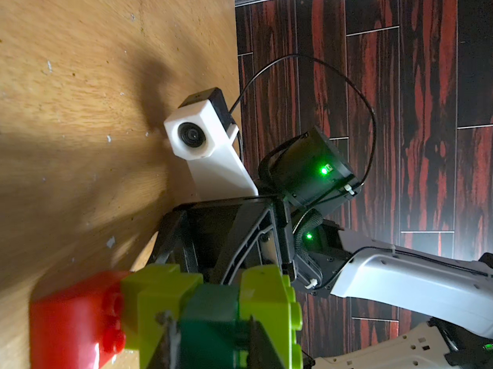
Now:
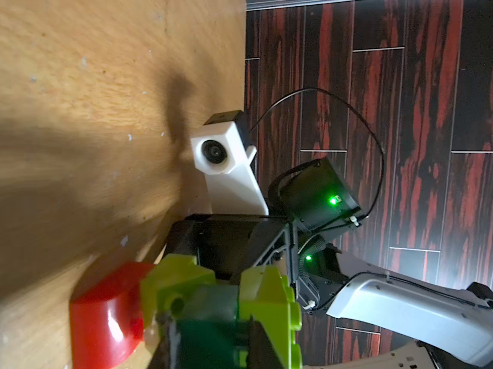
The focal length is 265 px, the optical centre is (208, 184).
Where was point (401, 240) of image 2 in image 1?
[413, 224]
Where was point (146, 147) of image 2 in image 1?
[128, 148]
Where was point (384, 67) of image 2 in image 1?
[380, 49]
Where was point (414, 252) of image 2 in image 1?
[427, 235]
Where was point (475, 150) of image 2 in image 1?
[482, 124]
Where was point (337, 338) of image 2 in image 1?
[354, 329]
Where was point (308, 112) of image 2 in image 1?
[306, 102]
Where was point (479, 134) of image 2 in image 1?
[486, 107]
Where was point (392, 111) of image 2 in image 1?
[392, 93]
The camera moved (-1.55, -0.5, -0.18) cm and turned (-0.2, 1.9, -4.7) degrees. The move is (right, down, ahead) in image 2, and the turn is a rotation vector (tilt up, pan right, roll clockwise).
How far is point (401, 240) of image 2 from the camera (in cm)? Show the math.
Same point in image 1: (413, 224)
Lens distortion: small
With the camera's turn undone = (413, 224) rotated by (0.2, -1.9, 4.7) degrees = (395, 238)
Parallax in x = 395 − 401 = -6 px, too small to triangulate
Depth by eye ≈ 65.9 cm
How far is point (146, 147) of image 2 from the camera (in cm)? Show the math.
Same point in image 1: (128, 148)
Lens distortion: small
With the camera's turn undone = (128, 148) rotated by (0.2, -1.9, 4.7) degrees = (122, 140)
Parallax in x = 122 − 146 = -24 px
Pixels from centre = 122 − 208 = -86 px
Depth = (focal length × move right − pixels from centre × move ahead) ÷ parallax = (265 × (-1.55) − (-86) × (-0.18)) ÷ (-24) = (-410.75 − 15.48) ÷ (-24) = -426.23 ÷ (-24) = 17.8 cm
